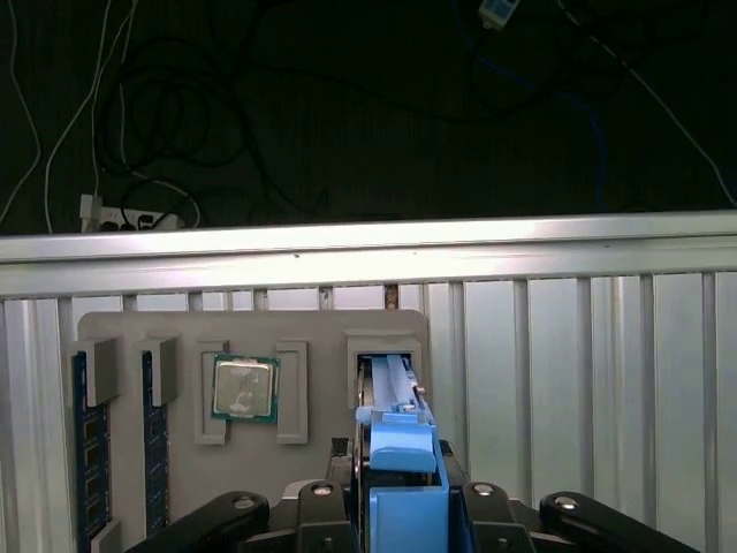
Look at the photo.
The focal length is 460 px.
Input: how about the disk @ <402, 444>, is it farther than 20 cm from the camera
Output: No.
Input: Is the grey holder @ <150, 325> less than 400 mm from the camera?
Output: Yes.
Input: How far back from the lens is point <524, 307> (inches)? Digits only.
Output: 11.1
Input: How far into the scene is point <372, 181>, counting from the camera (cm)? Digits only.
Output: 111.3
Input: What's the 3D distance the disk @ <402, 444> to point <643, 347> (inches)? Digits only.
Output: 8.9
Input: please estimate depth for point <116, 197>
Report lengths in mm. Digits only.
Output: 1100
